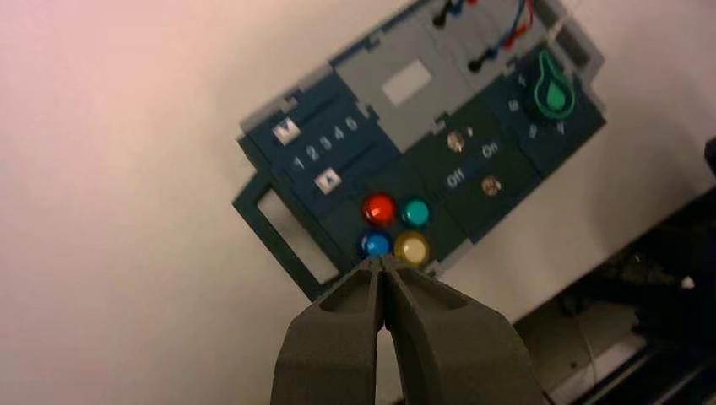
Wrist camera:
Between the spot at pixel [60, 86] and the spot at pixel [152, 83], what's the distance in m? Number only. 0.092
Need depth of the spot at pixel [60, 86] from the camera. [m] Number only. 0.387
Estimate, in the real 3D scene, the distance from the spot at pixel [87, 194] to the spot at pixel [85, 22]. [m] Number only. 0.191
